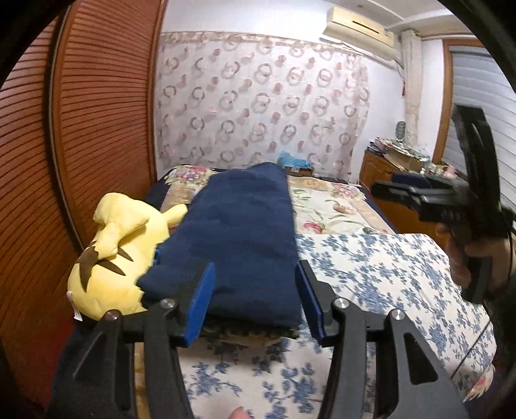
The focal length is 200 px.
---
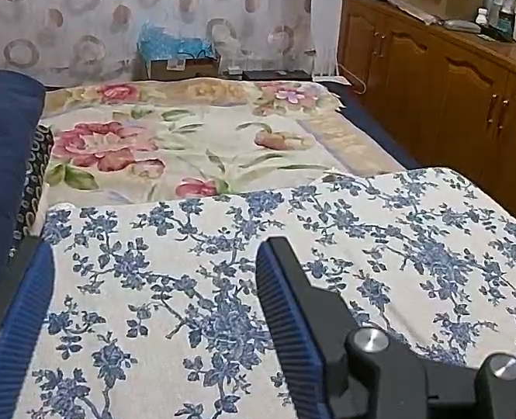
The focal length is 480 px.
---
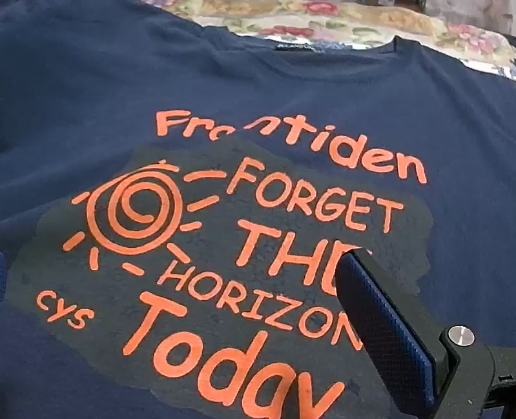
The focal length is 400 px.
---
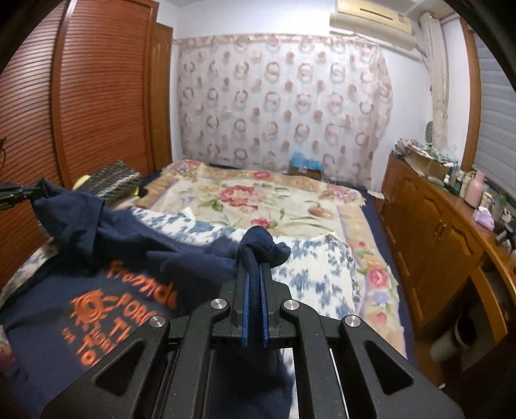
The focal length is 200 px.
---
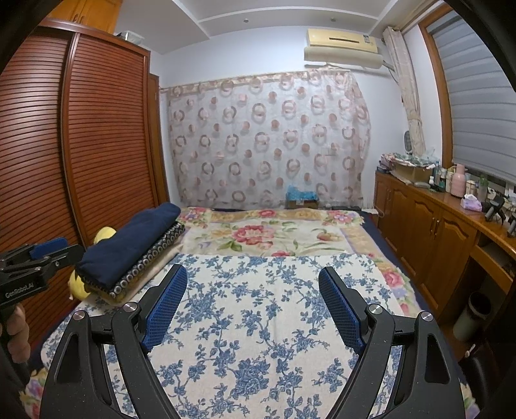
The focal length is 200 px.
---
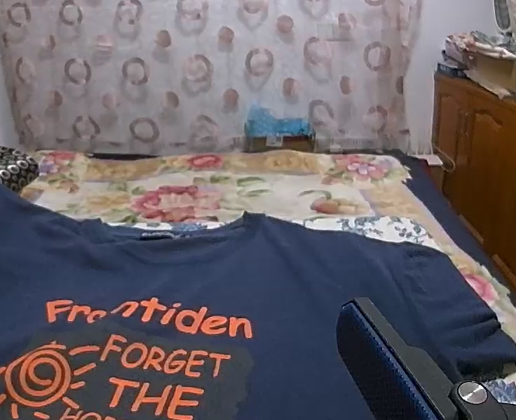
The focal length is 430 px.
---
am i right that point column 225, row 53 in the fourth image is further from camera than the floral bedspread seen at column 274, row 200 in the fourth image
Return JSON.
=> {"result": true}
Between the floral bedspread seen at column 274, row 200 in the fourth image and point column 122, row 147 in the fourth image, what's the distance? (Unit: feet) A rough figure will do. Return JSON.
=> {"result_ft": 3}
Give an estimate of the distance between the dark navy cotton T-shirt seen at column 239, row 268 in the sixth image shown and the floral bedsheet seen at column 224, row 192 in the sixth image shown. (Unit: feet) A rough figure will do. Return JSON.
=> {"result_ft": 3}
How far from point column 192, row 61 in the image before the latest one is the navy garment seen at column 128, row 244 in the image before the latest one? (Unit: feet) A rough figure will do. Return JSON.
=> {"result_ft": 8}
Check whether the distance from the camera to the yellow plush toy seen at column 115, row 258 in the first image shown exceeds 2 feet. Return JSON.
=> {"result": false}
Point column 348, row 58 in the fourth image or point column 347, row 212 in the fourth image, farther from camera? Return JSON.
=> {"result": "point column 348, row 58 in the fourth image"}
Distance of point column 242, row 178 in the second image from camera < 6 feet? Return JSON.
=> {"result": true}
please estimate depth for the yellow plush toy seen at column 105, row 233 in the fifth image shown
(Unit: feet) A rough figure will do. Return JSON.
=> {"result_ft": 2}
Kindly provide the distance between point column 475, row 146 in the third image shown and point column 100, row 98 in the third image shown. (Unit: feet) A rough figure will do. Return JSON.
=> {"result_ft": 1}
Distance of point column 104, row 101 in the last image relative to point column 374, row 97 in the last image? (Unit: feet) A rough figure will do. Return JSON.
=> {"result_ft": 5}
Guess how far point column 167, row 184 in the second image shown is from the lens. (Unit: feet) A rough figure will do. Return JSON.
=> {"result_ft": 3}
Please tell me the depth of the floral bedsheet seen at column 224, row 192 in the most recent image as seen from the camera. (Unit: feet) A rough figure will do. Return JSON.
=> {"result_ft": 4}
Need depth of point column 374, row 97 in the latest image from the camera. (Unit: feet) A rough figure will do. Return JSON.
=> {"result_ft": 7}
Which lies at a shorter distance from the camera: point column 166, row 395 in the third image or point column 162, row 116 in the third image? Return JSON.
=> {"result": "point column 166, row 395 in the third image"}
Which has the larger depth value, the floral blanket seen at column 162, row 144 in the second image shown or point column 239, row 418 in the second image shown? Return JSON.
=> {"result": "floral blanket seen at column 162, row 144 in the second image shown"}
